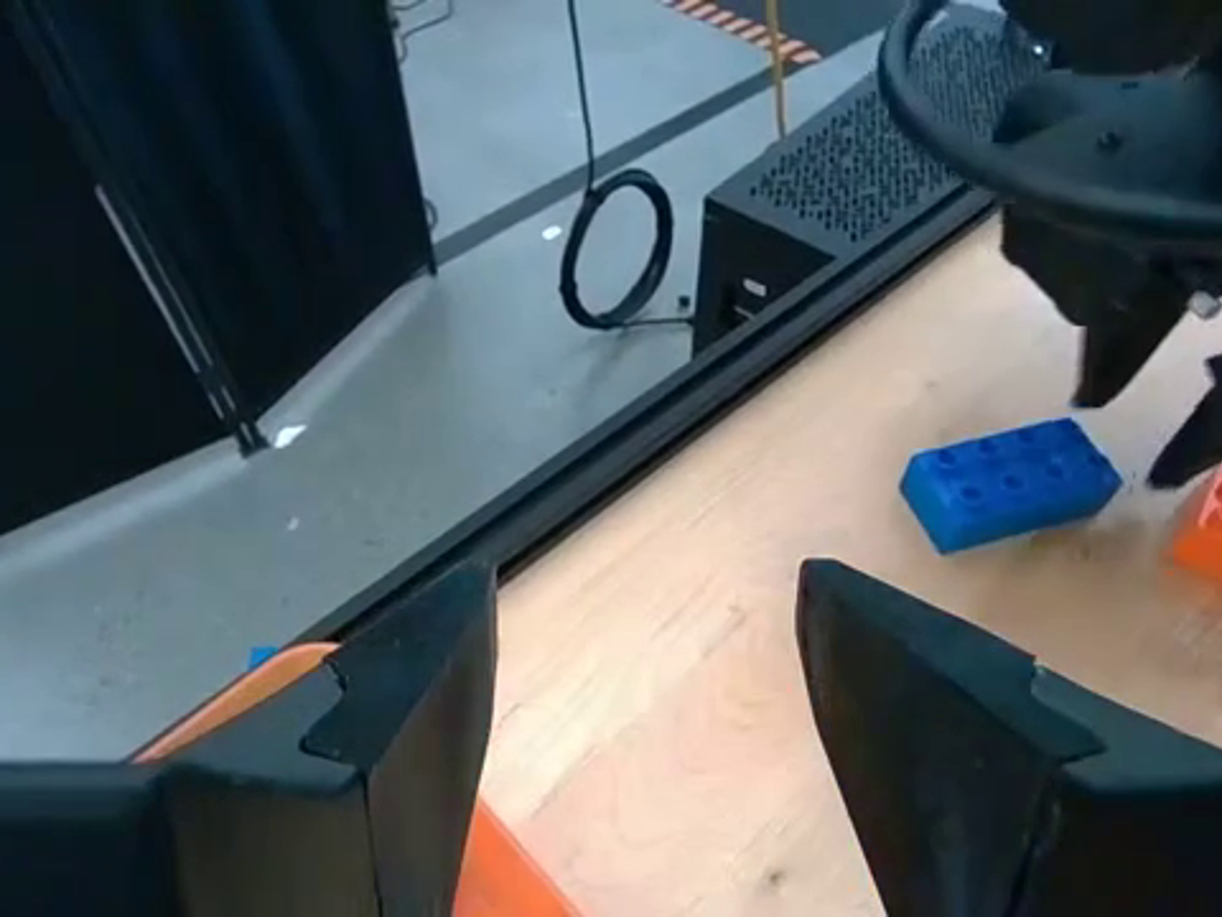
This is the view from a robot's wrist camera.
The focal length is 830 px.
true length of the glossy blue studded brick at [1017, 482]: 3 inches
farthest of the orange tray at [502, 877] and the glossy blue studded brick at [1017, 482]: the glossy blue studded brick
